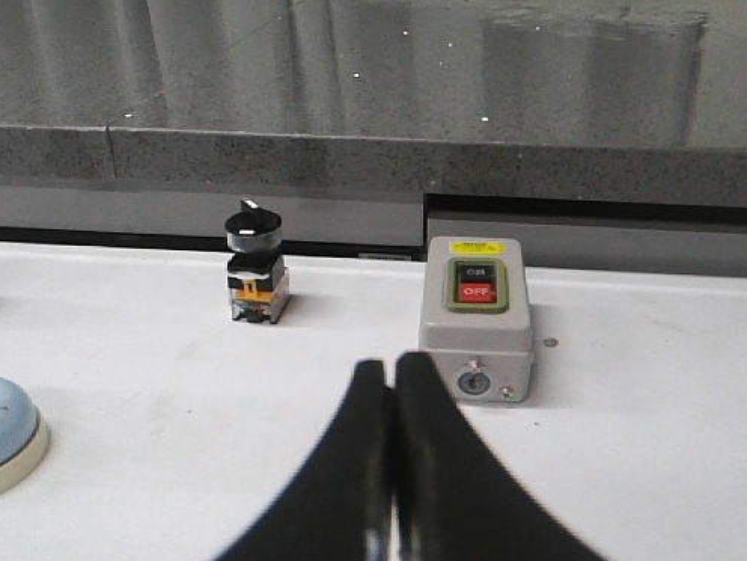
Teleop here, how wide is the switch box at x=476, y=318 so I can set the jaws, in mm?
about 55 mm
